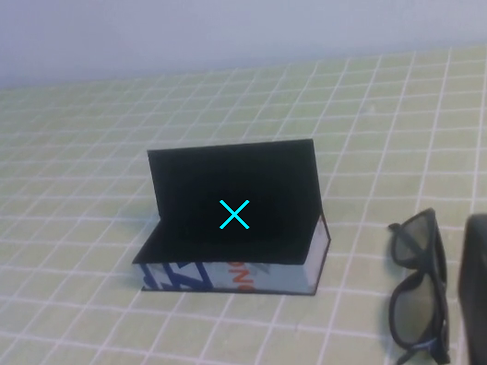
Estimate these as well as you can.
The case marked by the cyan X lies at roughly 510 mm from the camera.
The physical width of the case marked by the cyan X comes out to 162 mm.
